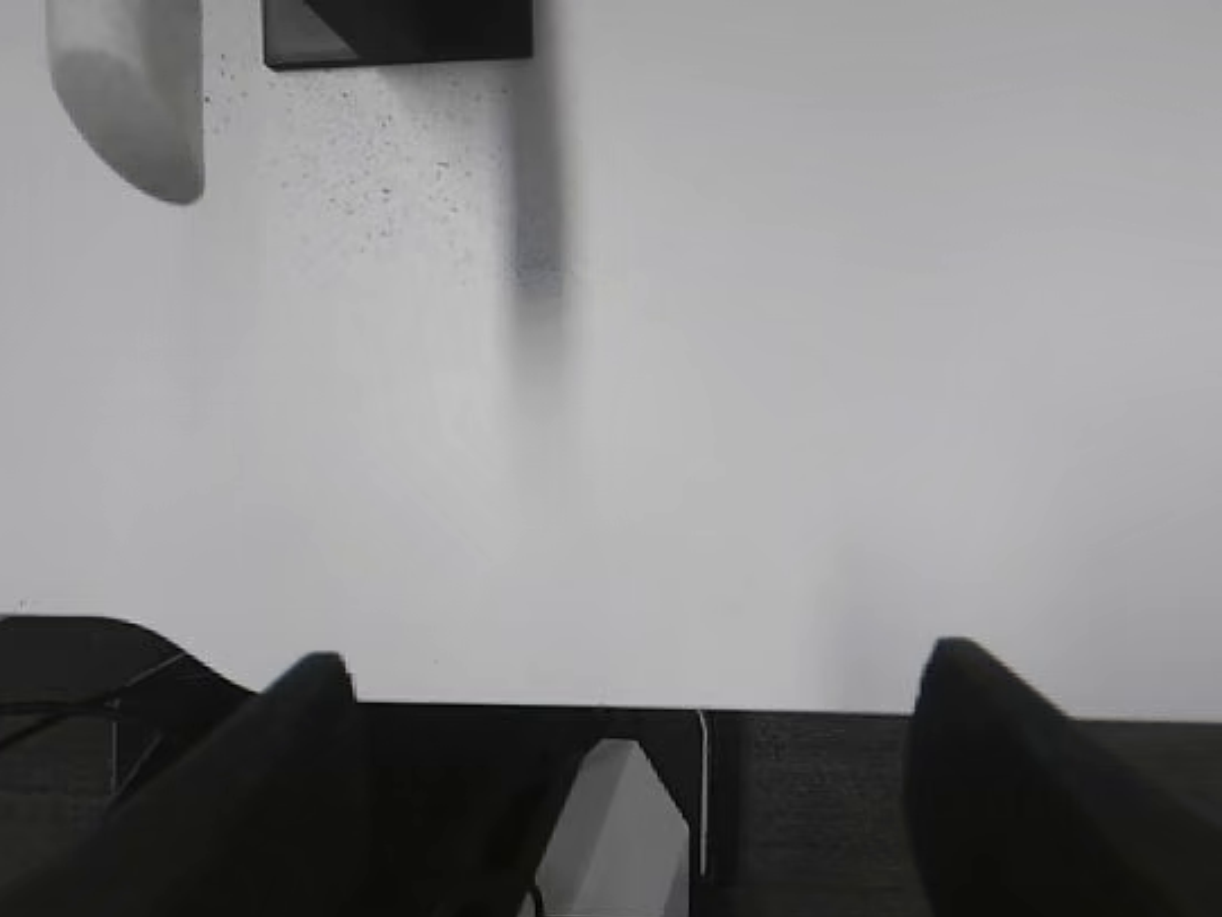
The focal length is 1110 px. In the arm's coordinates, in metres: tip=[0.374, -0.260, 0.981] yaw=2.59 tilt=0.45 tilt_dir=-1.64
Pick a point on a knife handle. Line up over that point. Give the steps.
Knife handle: pixel (127, 91)
Spot straight below the gripper: (776, 570)
Offset right in the picture ≈ -0.088 m
Offset up in the picture ≈ 0.086 m
Picture right, in the arm's axes = (cos(yaw), sin(yaw)) = (cos(2.59), sin(2.59)) = (-0.852, 0.524)
Picture up, in the arm's axes = (-sin(yaw), cos(yaw)) = (-0.524, -0.852)
Move = offset right * picture right + offset up * picture up = -0.088 * (-0.852, 0.524) + 0.086 * (-0.524, -0.852) = (0.030, -0.119) m
Target = tip + move = (0.374, -0.260) + (0.030, -0.119) = (0.404, -0.379) m
Distance to move = sqrt(0.030^2 + (-0.119)^2) = 0.123 m
Lined up to begin with (within 0.02 m)? 0.123 >= 0.02, so no
